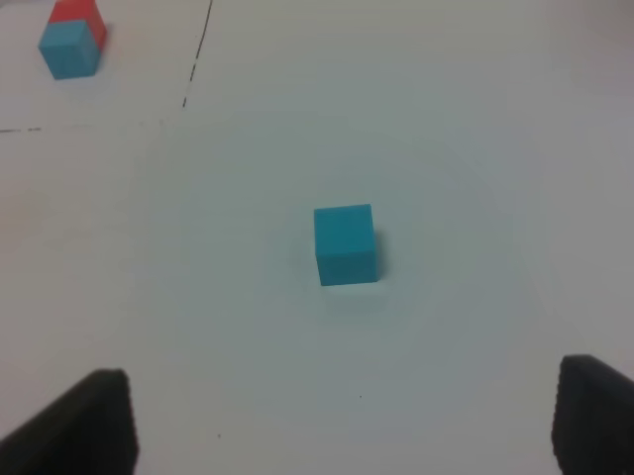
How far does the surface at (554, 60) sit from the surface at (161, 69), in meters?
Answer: approx 0.38 meters
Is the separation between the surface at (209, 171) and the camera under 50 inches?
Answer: yes
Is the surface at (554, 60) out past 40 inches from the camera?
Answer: no
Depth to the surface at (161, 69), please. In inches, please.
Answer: Its depth is about 24 inches.
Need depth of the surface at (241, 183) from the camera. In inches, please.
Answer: Depth: 20 inches.
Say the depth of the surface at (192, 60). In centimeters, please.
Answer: Close to 62 centimeters.
